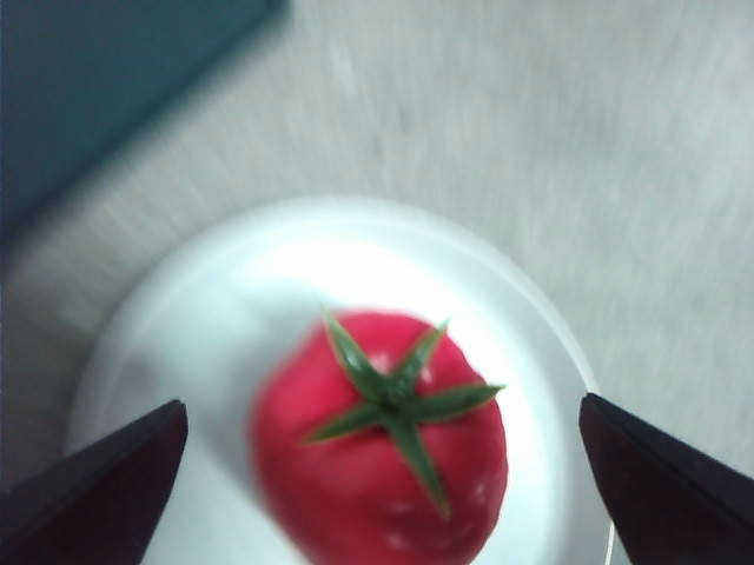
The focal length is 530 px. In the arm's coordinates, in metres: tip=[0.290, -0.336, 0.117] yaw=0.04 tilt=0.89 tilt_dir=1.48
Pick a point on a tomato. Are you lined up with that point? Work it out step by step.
Tomato: at (382, 465)
Spot straight below the gripper: (372, 442)
Offset right in the image ≈ 0.004 m
Offset up in the image ≈ -0.006 m
Image right, in the arm's axes = (cos(yaw), sin(yaw)) = (cos(0.04), sin(0.04)) = (0.999, 0.040)
Image up, in the arm's axes = (-sin(yaw), cos(yaw)) = (-0.040, 0.999)
Move = offset right × image right + offset up × image up = 0.004 × (0.999, 0.040) + (-0.006) × (-0.040, 0.999) = (0.004, -0.006) m
Goal = tip + move = (0.290, -0.336) + (0.004, -0.006) = (0.294, -0.342) m
Length of the move = √(0.004² + (-0.006)²) = 0.007 m
Lined up (within 0.02 m)? 0.007 < 0.02, so yes
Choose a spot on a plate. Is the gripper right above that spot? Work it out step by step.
Plate: at (225, 305)
Spot straight below the gripper: (372, 442)
Offset right in the image ≈ -0.052 m
Offset up in the image ≈ 0.062 m
Image right, in the arm's axes = (cos(yaw), sin(yaw)) = (cos(0.04), sin(0.04)) = (0.999, 0.040)
Image up, in the arm's axes = (-sin(yaw), cos(yaw)) = (-0.040, 0.999)
Move = offset right × image right + offset up × image up = -0.052 × (0.999, 0.040) + 0.062 × (-0.040, 0.999) = (-0.054, 0.060) m
Goal = tip + move = (0.290, -0.336) + (-0.054, 0.060) = (0.236, -0.276) m
Length of the move = √((-0.054)² + 0.060²) = 0.081 m
Lined up (within 0.02 m)? 0.081 ≥ 0.02, so no
